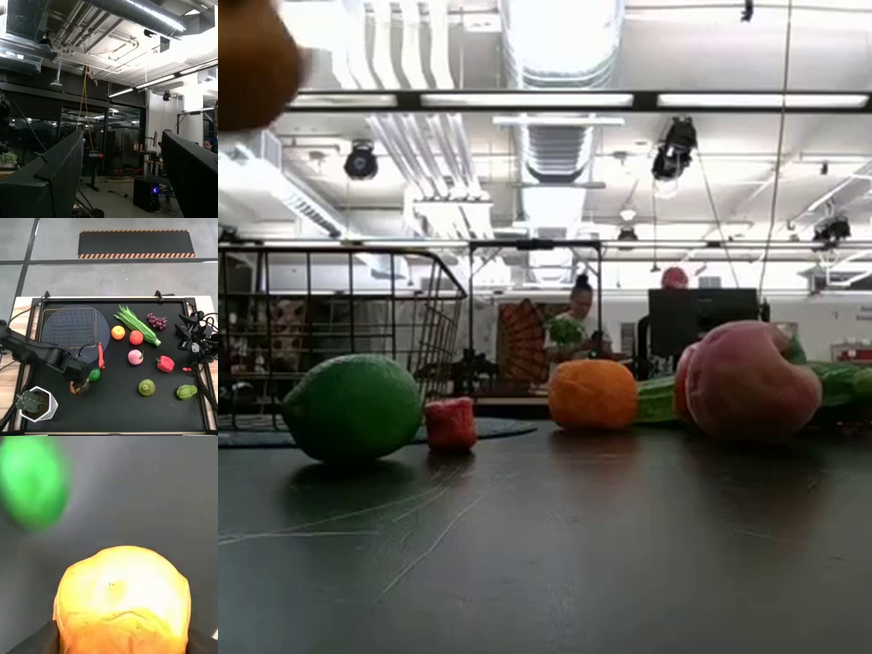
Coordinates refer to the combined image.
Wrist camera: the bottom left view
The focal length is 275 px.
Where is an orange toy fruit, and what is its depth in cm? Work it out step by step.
Position in the image: (123, 629)
Opposite edges: (60, 640), (188, 640)
Size in the image = 188 − 60 = 128 px
True size ≈ 4.2 cm
Depth = focal length × true size / size in the image = 275 × 4.2 / 128 = 9.0 cm
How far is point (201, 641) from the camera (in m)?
0.085
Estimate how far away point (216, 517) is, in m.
0.308
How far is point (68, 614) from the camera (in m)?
0.089
